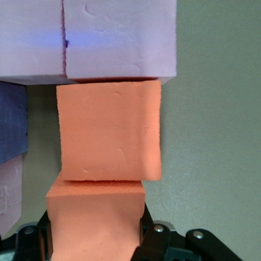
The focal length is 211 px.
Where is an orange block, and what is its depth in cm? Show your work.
Pixel: (95, 219)
Endpoints: (48, 216), (141, 216)
Apparent span = 141 - 48 = 93 px
True span: about 5.6 cm
Distance = focal length * true span / apparent span = 211 * 5.6 / 93 = 12.7 cm
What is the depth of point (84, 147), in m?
0.13
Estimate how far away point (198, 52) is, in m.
0.17
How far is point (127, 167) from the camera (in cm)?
12.5
